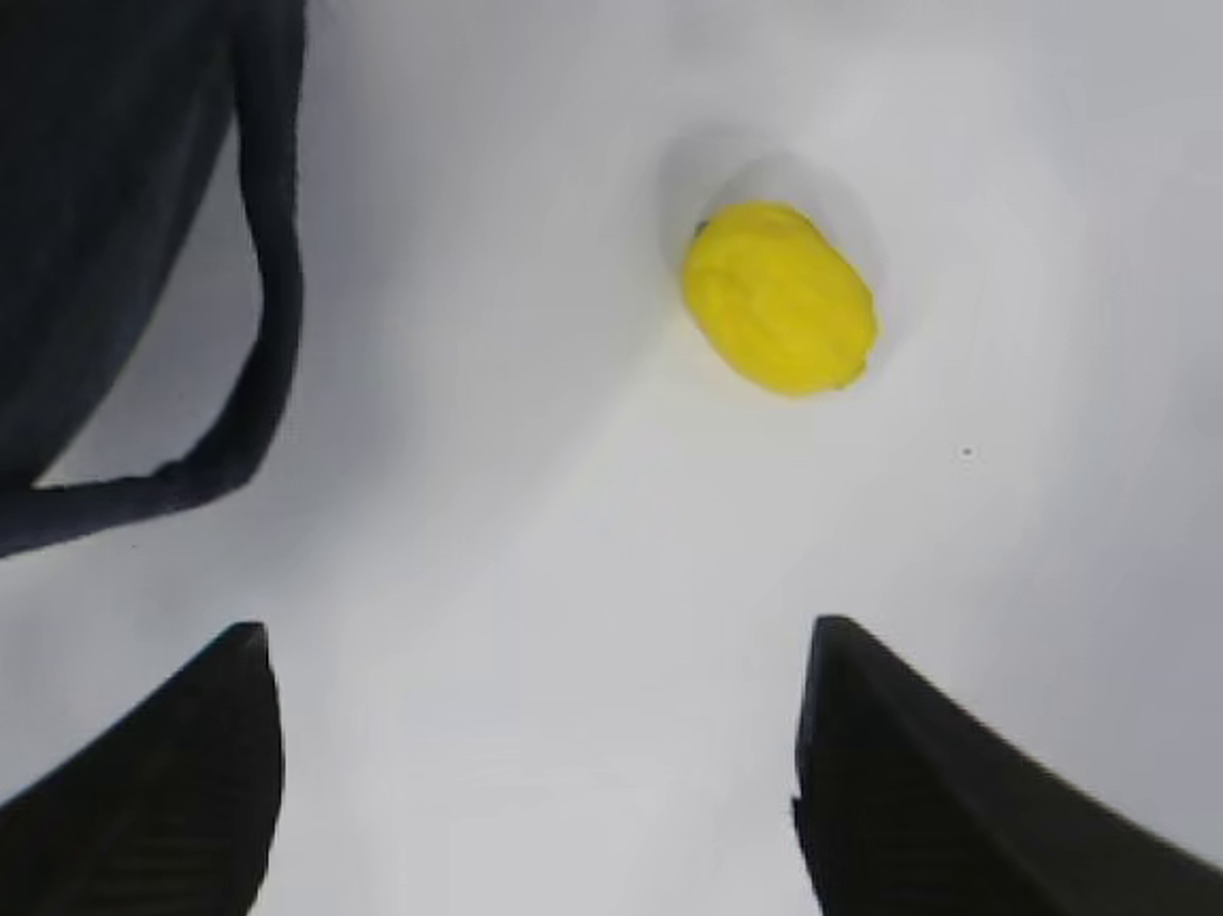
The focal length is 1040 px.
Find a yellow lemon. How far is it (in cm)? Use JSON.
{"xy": [780, 303], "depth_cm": 31.0}
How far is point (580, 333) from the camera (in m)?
0.34
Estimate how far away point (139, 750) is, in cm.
8.8
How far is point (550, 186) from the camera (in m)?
0.34
